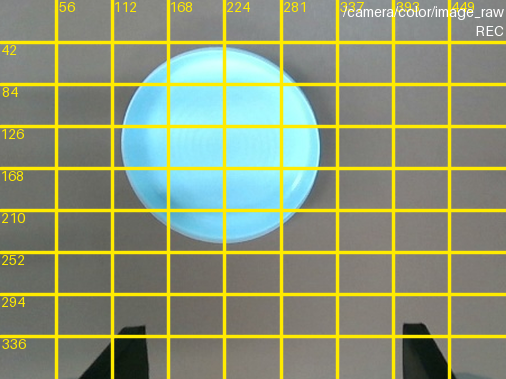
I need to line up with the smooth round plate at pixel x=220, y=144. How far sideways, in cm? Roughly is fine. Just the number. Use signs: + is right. -7
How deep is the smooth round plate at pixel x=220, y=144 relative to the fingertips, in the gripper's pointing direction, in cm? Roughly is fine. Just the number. 27
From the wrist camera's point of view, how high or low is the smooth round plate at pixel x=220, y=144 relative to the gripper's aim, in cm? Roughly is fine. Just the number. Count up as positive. +6
